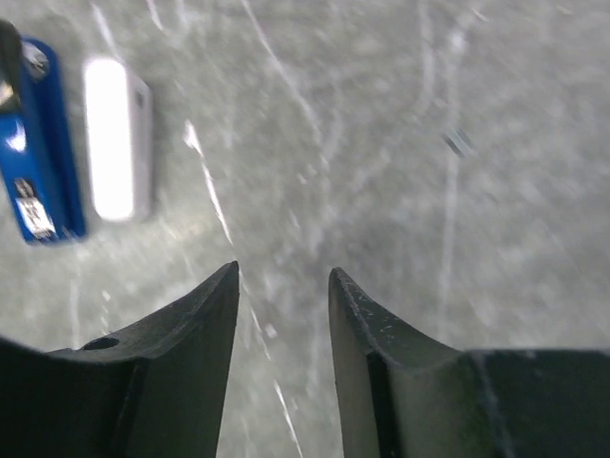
1. At what distance from the camera does the surface at (309, 37) appear? Answer in a sentence.
The camera is 312 mm from the surface at (309, 37).
2. At what distance from the camera does the surface at (225, 213) appear? Answer in a sentence.
The surface at (225, 213) sits about 303 mm away.
3. What's the camera depth reading for the surface at (383, 234)? Tell me briefly.
Close to 316 mm.
4. Measure the straight-line distance from the surface at (383, 234) to the surface at (455, 449). Answer in a sentence.
My estimate is 284 mm.
5. Is it the surface at (455, 449) or the surface at (165, 205) that's closer to the camera? Answer in a sentence.
The nearer one is the surface at (455, 449).
6. Estimate the real-world distance between the surface at (558, 295) and the surface at (309, 37). Answer in a sentence.
I get 298 mm.
